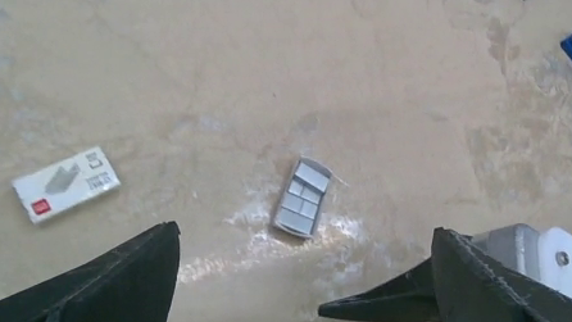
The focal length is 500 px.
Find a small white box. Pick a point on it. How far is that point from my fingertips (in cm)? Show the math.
Where the fingertips would meet: pixel (304, 238), depth ≈ 14.8 cm
Small white box: pixel (60, 186), depth ≈ 30.5 cm
Ahead = object depth − fingertip depth = 30.5 − 14.8 = 15.7 cm
Right of the fingertips ≈ -15.9 cm
Down from the fingertips ≈ -0.5 cm
Total distance = √(ahead² + right² + down²) = √(15.7² + (-15.9)² + (-0.5)²) = 22.4 cm
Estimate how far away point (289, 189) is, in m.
0.373
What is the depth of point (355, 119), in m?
0.426
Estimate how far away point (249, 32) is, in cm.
42.0
